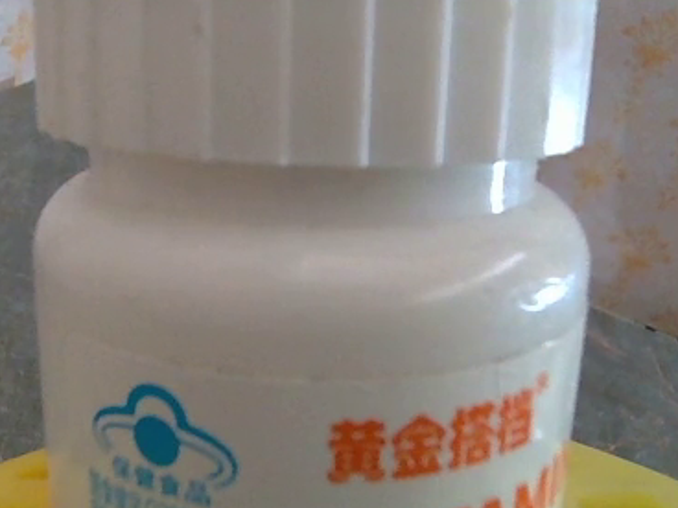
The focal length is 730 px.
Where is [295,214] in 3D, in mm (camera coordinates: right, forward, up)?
(-3, 55, 3)

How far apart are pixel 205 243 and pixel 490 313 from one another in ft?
0.07

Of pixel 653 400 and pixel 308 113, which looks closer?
pixel 308 113

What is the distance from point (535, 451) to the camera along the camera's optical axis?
0.06 m

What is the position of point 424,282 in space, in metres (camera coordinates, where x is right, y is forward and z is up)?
(0.006, 0.054, -0.002)

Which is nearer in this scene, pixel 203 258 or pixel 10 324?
pixel 203 258

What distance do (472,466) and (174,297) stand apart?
27 mm

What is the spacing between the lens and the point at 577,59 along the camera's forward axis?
61 mm

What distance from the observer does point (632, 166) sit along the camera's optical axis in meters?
0.68

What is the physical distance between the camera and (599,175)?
691 mm

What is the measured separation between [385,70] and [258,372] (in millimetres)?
24

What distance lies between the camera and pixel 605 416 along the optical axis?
52.7 cm

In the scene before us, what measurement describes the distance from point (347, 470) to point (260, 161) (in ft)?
0.08

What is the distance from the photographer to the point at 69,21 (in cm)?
5.5

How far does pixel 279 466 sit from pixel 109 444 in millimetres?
14

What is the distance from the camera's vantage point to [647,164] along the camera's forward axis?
26.59 inches

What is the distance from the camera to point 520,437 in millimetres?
61

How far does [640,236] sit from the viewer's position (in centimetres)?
70.7

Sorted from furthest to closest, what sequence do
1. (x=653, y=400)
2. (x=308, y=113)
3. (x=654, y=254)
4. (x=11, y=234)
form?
(x=654, y=254) → (x=653, y=400) → (x=11, y=234) → (x=308, y=113)

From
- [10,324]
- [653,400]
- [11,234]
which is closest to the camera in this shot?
[10,324]

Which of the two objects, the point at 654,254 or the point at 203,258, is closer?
the point at 203,258

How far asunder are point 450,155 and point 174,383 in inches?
1.06

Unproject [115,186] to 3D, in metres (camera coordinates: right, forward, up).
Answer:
(-0.019, 0.059, 0.006)
